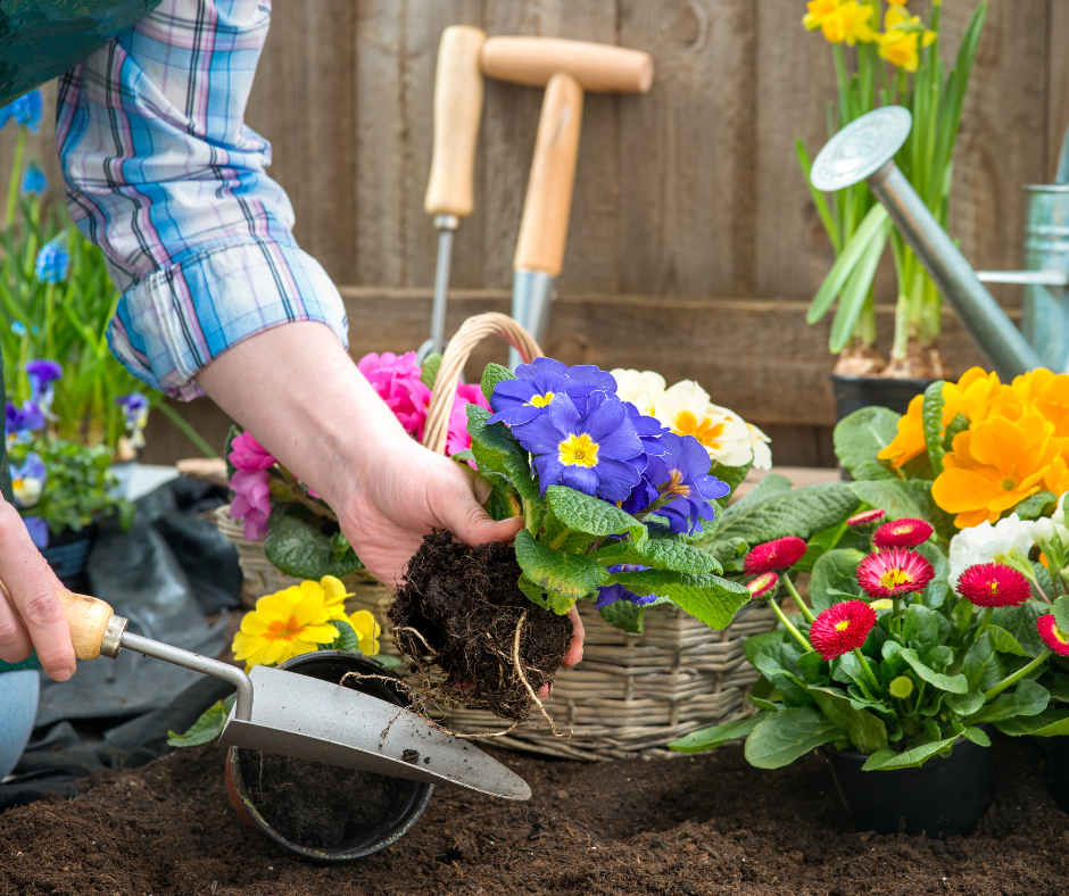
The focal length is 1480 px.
farther from viewpoint the wicker basket located at (612, 663) vs the garden trowel located at (307, 714): The wicker basket
line length the wicker basket located at (612, 663) to the rolled-up cuff located at (217, 308): 300 mm
the black plastic plant pot located at (399, 787) z-depth: 778 mm
d(the black plastic plant pot located at (399, 787), the garden trowel located at (307, 714)): 83 mm
